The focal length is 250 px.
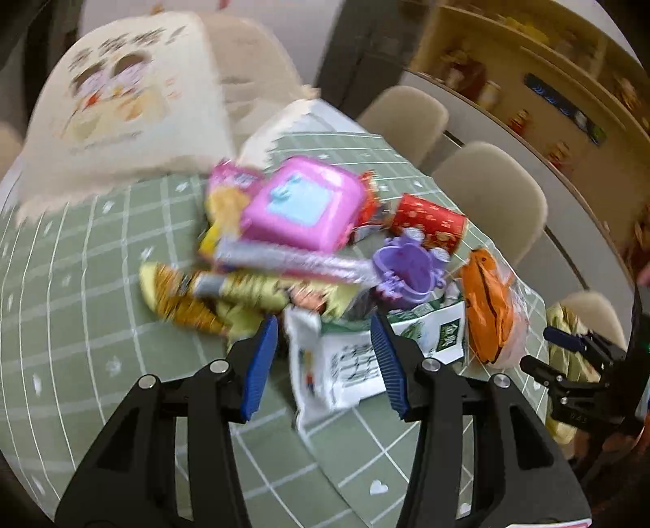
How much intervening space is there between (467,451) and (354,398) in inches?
5.66

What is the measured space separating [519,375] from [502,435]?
0.948 ft

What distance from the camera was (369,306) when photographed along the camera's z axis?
0.211 m

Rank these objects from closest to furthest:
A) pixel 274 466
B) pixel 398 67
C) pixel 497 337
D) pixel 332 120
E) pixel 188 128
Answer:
pixel 274 466, pixel 497 337, pixel 188 128, pixel 332 120, pixel 398 67

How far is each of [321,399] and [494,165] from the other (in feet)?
2.696

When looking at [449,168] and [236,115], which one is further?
[449,168]

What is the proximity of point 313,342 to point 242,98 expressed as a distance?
429mm

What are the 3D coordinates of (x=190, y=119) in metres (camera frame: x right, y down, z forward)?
(-0.160, -0.170, 0.237)

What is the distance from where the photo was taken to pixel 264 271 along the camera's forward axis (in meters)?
0.155

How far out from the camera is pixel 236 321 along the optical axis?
0.163m

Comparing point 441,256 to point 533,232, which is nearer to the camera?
point 441,256

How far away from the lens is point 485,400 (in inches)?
2.34

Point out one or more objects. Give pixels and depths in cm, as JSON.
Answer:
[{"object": "white-and-green milk carton", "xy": [336, 366], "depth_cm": 14.8}]

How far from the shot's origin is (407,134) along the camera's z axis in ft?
2.911

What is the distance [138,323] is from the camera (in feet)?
0.500

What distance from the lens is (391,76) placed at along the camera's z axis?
3.549 feet

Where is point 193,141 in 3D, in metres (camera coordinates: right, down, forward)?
(-0.157, -0.143, 0.250)

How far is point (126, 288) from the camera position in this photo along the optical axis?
0.540 feet
